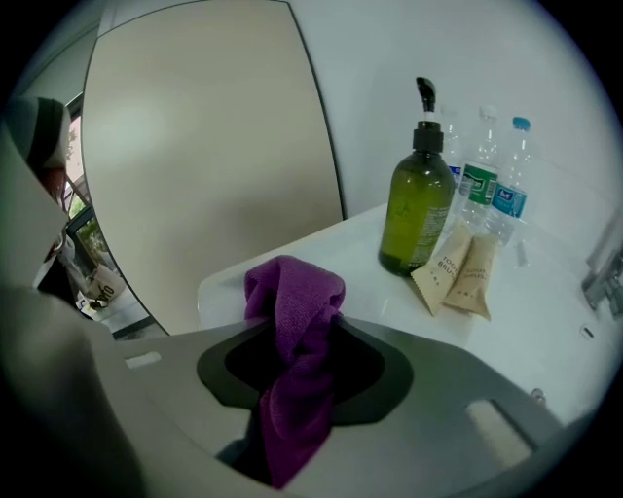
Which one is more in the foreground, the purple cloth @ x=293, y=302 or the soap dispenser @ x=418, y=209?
purple cloth

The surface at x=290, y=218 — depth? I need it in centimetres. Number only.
54.3

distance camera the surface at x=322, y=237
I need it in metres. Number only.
0.205

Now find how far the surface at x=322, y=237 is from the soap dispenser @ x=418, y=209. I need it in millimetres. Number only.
124

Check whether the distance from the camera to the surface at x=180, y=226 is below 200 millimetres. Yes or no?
No

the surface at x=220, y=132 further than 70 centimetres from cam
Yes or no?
No

